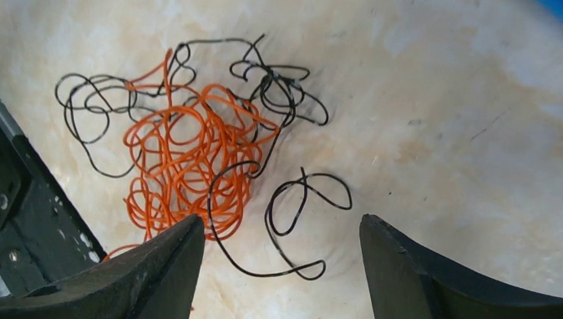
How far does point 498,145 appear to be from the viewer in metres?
0.156

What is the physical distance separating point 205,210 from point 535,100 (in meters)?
0.181

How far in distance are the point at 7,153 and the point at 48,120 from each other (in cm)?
5.7

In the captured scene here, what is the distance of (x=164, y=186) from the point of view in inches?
9.70

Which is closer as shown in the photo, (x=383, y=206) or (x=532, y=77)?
(x=532, y=77)

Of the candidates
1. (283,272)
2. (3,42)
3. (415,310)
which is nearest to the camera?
(415,310)

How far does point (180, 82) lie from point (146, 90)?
0.106 ft

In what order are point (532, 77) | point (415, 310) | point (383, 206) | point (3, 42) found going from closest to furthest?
point (415, 310) < point (532, 77) < point (383, 206) < point (3, 42)

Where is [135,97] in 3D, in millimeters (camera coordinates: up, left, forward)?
(44, 105, 263)

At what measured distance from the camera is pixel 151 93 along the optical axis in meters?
0.256

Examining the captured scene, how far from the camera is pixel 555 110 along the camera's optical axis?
0.479 feet

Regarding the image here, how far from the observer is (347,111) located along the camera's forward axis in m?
0.189

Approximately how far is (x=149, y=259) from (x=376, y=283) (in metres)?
0.074

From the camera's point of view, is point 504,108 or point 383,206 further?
point 383,206

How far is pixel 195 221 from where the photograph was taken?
0.445 feet

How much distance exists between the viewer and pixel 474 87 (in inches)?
6.31

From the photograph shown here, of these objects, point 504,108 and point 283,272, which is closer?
point 504,108

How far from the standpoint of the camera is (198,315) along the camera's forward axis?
240 mm

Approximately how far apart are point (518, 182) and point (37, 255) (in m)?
0.367

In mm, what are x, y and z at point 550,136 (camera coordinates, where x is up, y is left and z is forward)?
(9, -113, 147)

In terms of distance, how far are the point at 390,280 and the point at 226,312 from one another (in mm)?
155

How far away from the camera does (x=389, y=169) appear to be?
179 millimetres

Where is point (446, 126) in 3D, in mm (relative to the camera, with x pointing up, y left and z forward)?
(15, -77, 166)
